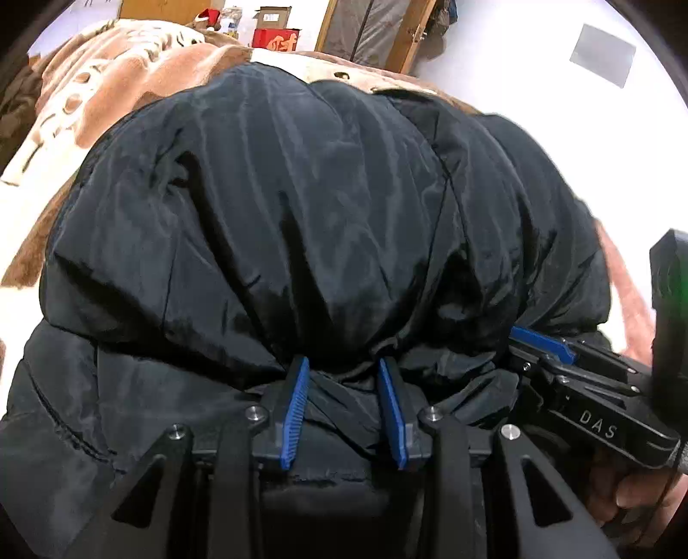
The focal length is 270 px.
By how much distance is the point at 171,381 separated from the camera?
0.087 metres

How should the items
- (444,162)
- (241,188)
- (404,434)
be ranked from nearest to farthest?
(404,434) < (241,188) < (444,162)

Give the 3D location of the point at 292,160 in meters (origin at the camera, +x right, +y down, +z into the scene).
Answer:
(-0.020, -0.054, 0.096)

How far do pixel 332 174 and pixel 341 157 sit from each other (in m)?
0.011

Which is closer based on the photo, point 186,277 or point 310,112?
point 186,277

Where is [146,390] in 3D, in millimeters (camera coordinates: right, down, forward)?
(-78, 38, 80)

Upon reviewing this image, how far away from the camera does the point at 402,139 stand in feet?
0.369

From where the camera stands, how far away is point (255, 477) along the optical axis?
52 millimetres

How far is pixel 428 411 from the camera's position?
0.075 meters

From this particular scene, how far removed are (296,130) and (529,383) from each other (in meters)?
0.172

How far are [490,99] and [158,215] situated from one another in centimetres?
202.9

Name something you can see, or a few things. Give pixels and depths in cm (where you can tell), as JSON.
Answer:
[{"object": "blanketed bed", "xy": [108, 86]}, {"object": "black puffer jacket", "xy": [301, 194], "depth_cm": 9.5}]

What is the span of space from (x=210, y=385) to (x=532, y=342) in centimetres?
17.3

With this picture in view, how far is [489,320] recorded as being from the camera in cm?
10.7

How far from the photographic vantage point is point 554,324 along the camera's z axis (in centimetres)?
14.2

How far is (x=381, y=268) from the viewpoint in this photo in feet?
0.326

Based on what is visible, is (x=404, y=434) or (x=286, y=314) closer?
(x=404, y=434)

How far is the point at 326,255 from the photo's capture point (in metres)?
0.095
